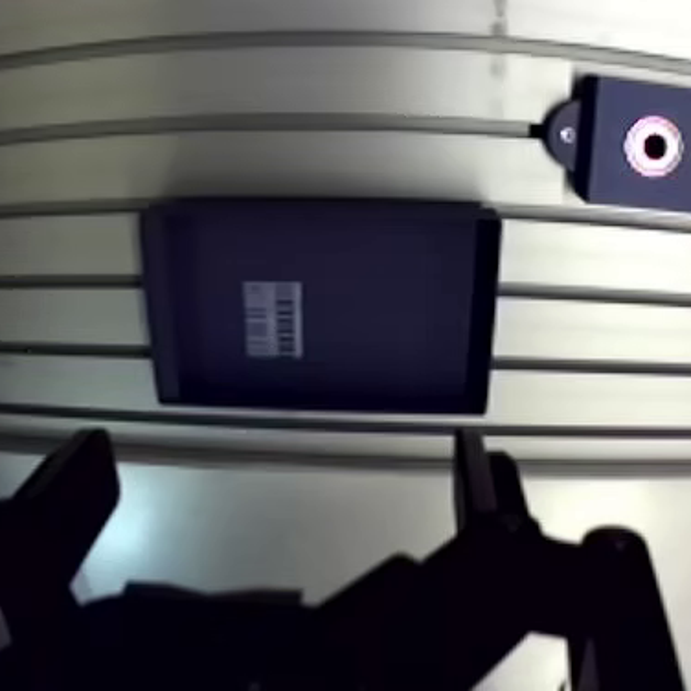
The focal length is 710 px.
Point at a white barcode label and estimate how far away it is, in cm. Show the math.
Pixel: (269, 296)
Edge pixels: (245, 319), (300, 319)
Size in pixels = 300 − 245 = 55 px
Real size ≈ 3.5 cm
Depth = focal length × real size ÷ size in pixels = 710 × 3.5 ÷ 55 = 45.2 cm
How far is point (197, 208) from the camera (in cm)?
38.6
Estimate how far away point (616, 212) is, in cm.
41.7
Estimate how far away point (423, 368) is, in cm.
45.0
